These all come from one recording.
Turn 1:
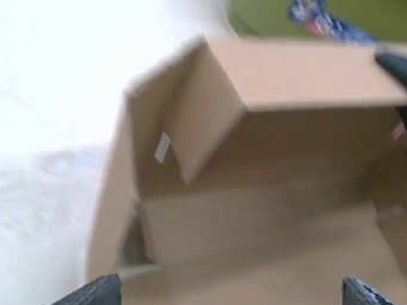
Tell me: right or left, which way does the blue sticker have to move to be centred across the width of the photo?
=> Left.
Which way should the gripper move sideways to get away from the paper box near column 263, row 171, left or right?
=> Left.
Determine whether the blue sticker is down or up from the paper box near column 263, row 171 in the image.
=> Up.
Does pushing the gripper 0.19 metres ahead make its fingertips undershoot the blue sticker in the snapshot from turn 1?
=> Yep.
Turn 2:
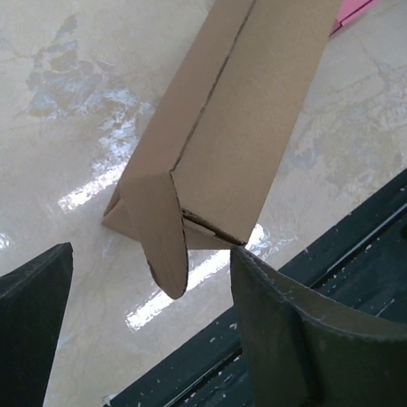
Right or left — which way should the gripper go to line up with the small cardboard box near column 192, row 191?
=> Right.
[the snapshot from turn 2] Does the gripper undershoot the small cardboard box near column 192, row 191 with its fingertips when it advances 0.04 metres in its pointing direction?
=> Nope.
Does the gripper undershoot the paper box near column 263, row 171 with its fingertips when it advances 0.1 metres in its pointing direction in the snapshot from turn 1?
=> Yep.
